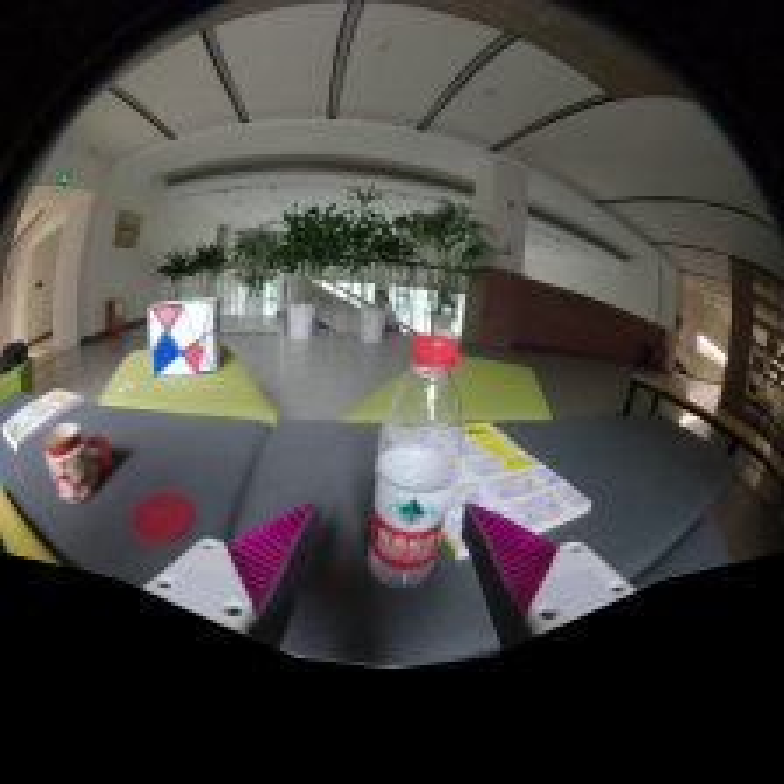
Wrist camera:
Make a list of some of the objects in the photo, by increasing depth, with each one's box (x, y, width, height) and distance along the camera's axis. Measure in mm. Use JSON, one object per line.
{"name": "plastic water bottle", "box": [368, 336, 94, 252], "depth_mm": 202}
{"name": "red round coaster", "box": [133, 494, 59, 48], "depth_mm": 254}
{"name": "white paper leaflet", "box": [444, 424, 148, 136], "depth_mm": 435}
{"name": "green stool", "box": [98, 346, 178, 81], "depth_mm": 671}
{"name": "green stool", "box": [343, 357, 210, 67], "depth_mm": 881}
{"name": "green potted plant", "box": [276, 203, 74, 137], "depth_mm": 3137}
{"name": "green potted plant", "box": [346, 189, 67, 154], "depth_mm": 3407}
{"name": "green potted plant", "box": [158, 248, 34, 50], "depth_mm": 4581}
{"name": "green potted plant", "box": [192, 242, 36, 56], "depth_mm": 4779}

